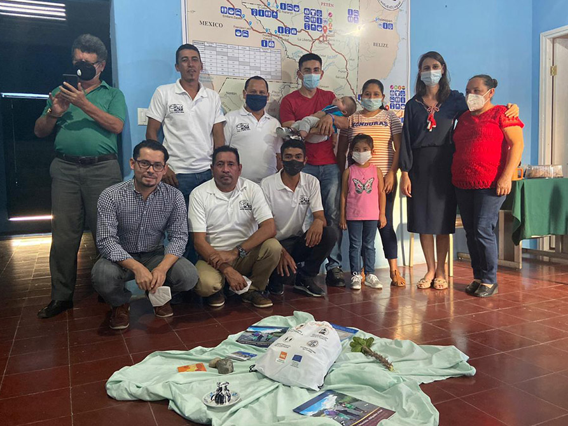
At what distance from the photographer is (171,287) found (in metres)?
2.88

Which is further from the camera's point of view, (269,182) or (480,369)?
(269,182)

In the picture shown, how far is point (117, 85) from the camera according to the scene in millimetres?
3473

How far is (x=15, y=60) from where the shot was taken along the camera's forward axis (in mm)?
7672

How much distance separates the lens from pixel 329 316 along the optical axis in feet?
9.40

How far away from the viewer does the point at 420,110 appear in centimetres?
344

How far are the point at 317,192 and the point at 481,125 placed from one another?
117 cm

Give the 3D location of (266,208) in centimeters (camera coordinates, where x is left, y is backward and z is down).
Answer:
(11, -317, -3)

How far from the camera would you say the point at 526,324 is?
265cm

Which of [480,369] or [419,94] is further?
[419,94]

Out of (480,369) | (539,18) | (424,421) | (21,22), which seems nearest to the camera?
(424,421)

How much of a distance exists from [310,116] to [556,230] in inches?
90.4

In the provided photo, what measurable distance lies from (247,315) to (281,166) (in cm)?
117

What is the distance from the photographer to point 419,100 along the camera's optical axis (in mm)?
3458

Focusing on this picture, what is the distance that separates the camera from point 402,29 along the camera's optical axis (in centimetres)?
440

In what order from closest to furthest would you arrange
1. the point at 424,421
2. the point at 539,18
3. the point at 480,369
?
the point at 424,421 < the point at 480,369 < the point at 539,18

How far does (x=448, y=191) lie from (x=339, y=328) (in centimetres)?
148

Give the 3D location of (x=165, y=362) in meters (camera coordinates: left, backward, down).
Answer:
(0.52, -2.11, 0.65)

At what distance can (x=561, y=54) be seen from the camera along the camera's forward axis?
4.87 metres

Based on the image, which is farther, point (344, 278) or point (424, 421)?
point (344, 278)

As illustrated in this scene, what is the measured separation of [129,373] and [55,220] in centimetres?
143

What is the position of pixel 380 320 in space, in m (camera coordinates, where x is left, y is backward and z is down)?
(-0.55, -2.76, 0.61)

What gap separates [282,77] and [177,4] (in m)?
0.96
